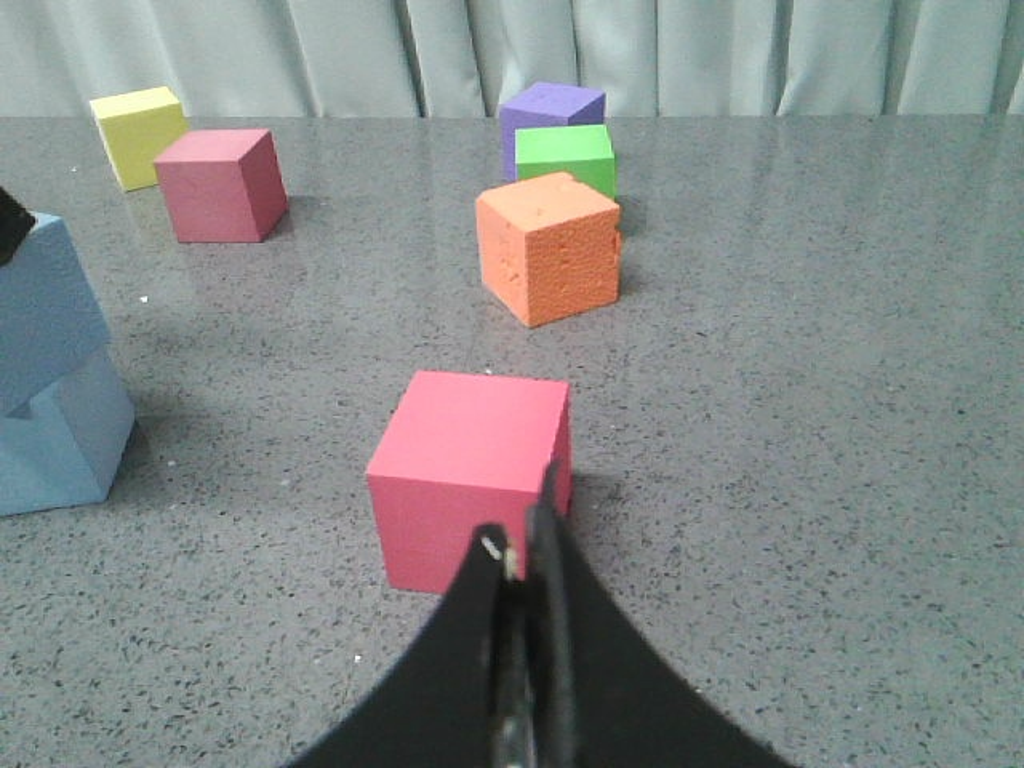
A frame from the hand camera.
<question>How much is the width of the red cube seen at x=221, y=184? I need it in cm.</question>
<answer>8.2 cm</answer>
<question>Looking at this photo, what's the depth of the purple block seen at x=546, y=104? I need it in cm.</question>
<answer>Depth: 58.1 cm.</answer>
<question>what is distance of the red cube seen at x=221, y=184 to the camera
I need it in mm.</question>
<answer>It's about 529 mm away.</answer>
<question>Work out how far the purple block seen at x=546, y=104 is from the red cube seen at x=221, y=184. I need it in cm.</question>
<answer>It's about 23.6 cm.</answer>
